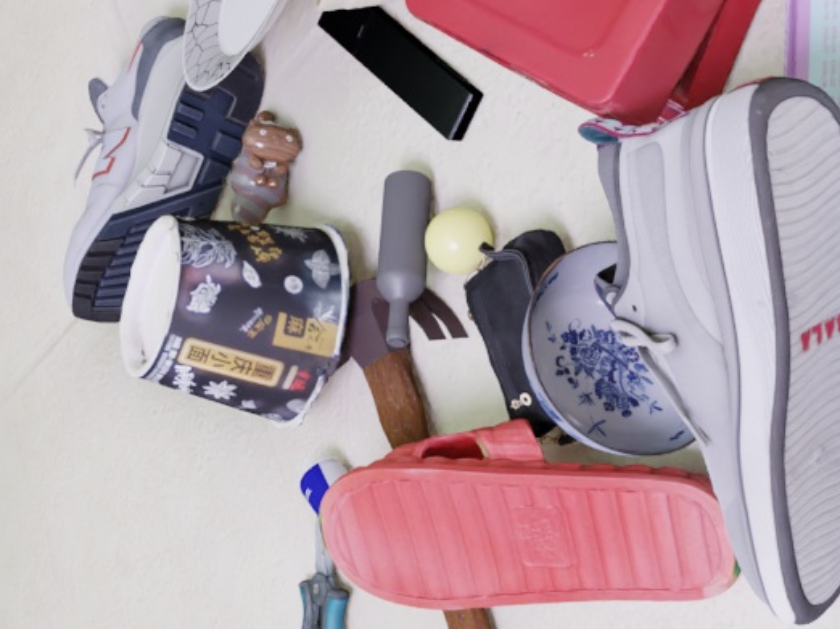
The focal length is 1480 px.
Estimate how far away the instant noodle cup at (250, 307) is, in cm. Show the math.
Edges: (118, 322), (348, 323)
Physical size across the view ≈ 14.7 cm
Apparent size = sqrt((348 - 118)^2 + (323 - 322)^2) = 230 px
Distance = focal length * physical size / apparent size = 1480 * 14.7 / 230 = 94.6 cm
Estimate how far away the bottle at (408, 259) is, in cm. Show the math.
Edges: (410, 169), (395, 350)
Physical size across the view ≈ 10.9 cm
Apparent size = sqrt((410 - 395)^2 + (350 - 169)^2) = 182 px
Distance = focal length * physical size / apparent size = 1480 * 10.9 / 182 = 88.6 cm
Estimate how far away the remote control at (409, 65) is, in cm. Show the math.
Edges: (323, 12), (464, 136)
Physical size across the view ≈ 11.9 cm
Apparent size = sqrt((464 - 323)^2 + (136 - 12)^2) = 188 px
Distance = focal length * physical size / apparent size = 1480 * 11.9 / 188 = 93.7 cm
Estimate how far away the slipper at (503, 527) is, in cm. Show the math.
Edges: (319, 522), (718, 506)
Physical size across the view ≈ 21.9 cm
Apparent size = sqrt((718 - 319)^2 + (522 - 506)^2) = 399 px
Distance = focal length * physical size / apparent size = 1480 * 21.9 / 399 = 81.2 cm
